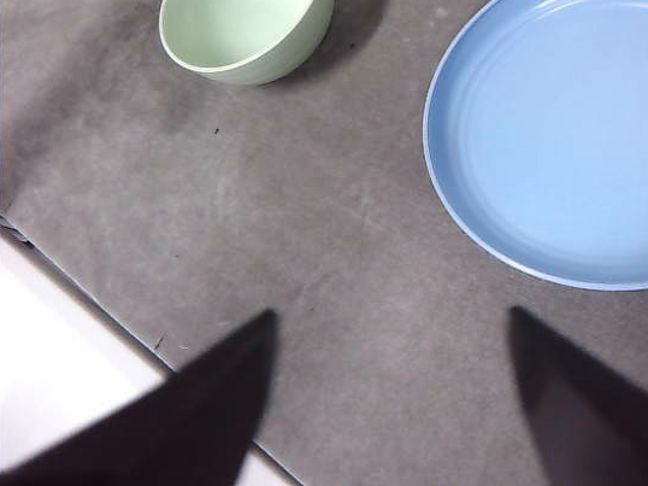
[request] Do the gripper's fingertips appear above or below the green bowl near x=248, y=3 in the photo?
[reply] Below
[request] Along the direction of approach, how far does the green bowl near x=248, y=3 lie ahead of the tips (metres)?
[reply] 0.367 metres
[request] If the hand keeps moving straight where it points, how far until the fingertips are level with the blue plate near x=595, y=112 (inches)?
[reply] 8.1 inches
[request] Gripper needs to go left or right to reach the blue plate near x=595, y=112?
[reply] Right
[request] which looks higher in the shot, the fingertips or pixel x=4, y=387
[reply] The fingertips
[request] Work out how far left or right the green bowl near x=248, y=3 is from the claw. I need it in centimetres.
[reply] Left by 11.5 centimetres
